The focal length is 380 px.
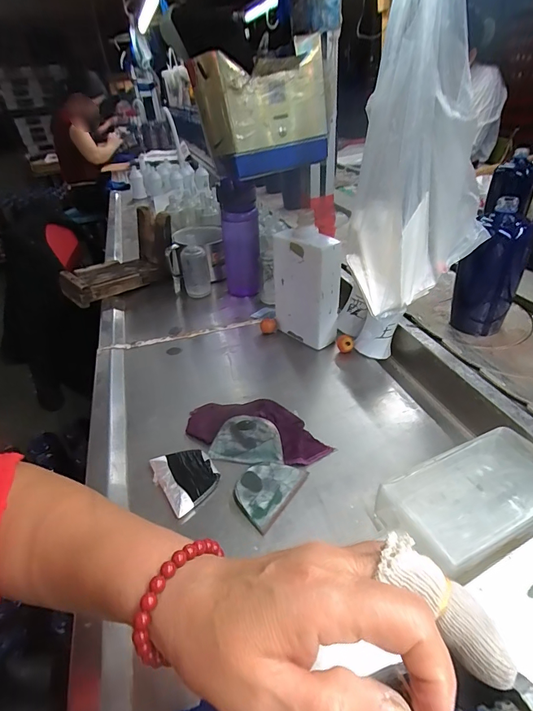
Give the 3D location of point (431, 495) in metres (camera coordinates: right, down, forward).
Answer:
(0.148, 0.126, 0.345)

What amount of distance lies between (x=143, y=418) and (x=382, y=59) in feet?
1.550

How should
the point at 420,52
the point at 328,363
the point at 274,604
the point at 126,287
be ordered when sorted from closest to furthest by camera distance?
the point at 274,604 → the point at 420,52 → the point at 328,363 → the point at 126,287

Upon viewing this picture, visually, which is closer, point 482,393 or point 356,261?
point 356,261

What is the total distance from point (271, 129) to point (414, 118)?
0.207 metres

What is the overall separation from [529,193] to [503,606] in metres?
0.809

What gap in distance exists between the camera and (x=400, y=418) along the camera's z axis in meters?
0.498

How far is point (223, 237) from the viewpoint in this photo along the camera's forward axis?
797mm

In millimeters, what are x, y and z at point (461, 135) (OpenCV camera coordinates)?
(192, -216, 378)

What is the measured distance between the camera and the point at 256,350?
65.3 cm

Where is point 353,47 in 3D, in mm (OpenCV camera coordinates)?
(120, -424, 531)

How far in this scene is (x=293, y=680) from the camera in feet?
0.472

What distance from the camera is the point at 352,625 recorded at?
14.5cm

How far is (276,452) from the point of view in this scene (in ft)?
1.449

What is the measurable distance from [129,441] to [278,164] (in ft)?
1.353

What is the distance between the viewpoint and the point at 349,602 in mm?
148

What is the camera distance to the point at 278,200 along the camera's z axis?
4.476 feet

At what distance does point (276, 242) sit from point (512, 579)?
0.489 meters

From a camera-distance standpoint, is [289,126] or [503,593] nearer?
[503,593]

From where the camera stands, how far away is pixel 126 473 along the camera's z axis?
0.448 meters

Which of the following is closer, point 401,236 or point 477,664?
point 477,664

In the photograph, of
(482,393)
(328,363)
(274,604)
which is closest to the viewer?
(274,604)

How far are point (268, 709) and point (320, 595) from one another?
0.042 metres
